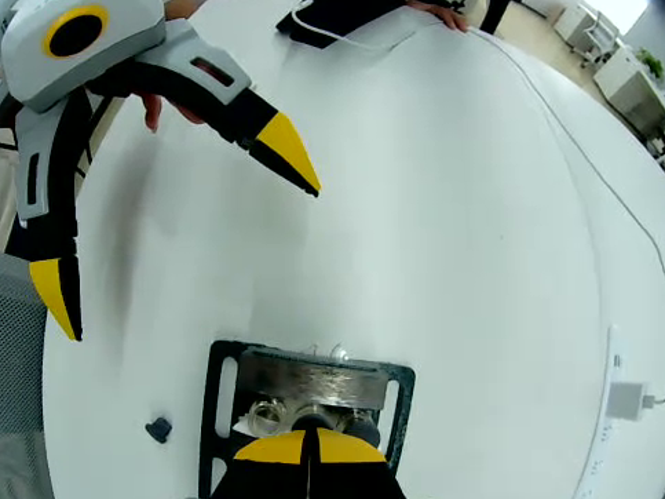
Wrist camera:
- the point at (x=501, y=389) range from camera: 18.1 centimeters
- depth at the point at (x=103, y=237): 19.2 centimeters
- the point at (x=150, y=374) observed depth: 16.5 centimeters
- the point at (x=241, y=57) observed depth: 26.5 centimeters
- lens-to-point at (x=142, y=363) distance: 16.6 centimeters
